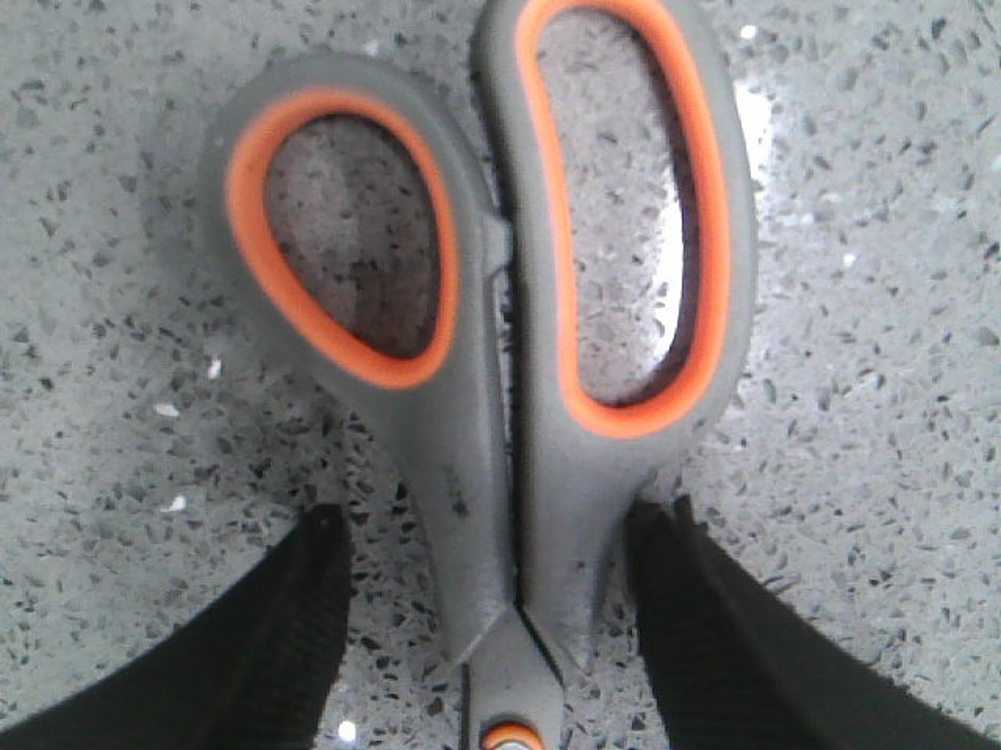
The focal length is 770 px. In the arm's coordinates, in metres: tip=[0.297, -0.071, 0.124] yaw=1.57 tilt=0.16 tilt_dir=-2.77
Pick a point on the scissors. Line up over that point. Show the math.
Scissors: pixel (516, 585)
Spot straight below the gripper: (499, 558)
Gap right in the image ≈ 0.003 m
Gap up in the image ≈ -0.005 m
Image right, in the arm's axes = (cos(yaw), sin(yaw)) = (cos(1.57), sin(1.57)) = (0.001, 1.000)
Image up, in the arm's axes = (-sin(yaw), cos(yaw)) = (-1.000, 0.001)
Move = gap right × image right + gap up × image up = 0.003 × (0.001, 1.000) + (-0.005) × (-1.000, 0.001) = (0.005, 0.003) m
Goal = tip + move = (0.297, -0.071) + (0.005, 0.003) = (0.302, -0.068) m
Distance to move = √(0.005² + 0.003²) = 0.006 m
Lined up before moving (within 0.02 m)? 0.006 < 0.02, so yes
